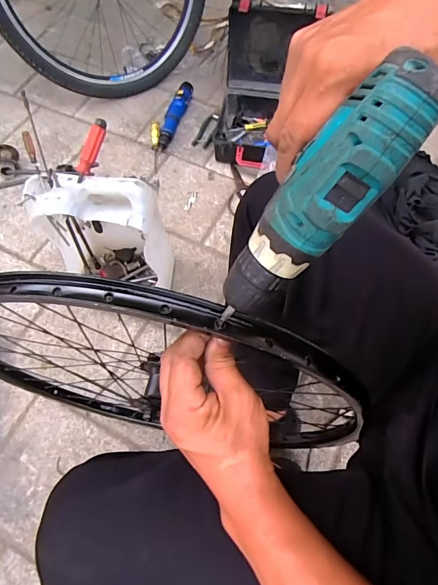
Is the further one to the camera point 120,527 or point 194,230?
point 194,230

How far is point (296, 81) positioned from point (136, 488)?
1.109ft

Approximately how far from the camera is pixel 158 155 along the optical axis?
1.125 m

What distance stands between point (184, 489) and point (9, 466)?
1.984 ft

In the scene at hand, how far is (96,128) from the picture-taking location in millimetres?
625

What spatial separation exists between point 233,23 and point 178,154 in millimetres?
361

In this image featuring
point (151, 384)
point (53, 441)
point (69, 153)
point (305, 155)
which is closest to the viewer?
point (305, 155)

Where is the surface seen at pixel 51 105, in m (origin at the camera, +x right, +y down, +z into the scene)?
(-0.541, -0.603, 1.220)

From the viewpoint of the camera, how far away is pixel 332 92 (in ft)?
0.756

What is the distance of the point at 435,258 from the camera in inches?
36.86

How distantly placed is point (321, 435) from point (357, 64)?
0.534 metres

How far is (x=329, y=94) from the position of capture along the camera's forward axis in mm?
231

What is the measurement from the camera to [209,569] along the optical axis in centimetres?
29.3

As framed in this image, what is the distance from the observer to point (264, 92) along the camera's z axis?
1.128m

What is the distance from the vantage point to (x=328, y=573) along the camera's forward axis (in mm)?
265

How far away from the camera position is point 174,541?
0.300 m

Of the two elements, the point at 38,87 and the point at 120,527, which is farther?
the point at 38,87

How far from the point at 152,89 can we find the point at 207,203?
0.476 m

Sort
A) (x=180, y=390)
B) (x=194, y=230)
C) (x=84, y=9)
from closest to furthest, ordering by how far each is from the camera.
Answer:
(x=180, y=390)
(x=194, y=230)
(x=84, y=9)

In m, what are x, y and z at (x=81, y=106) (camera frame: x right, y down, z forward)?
(-0.438, -0.591, 1.204)

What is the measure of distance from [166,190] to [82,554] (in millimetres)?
929

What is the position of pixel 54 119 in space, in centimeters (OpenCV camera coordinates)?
(-51.9, -54.5, 119.6)

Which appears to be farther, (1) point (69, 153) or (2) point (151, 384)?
(1) point (69, 153)
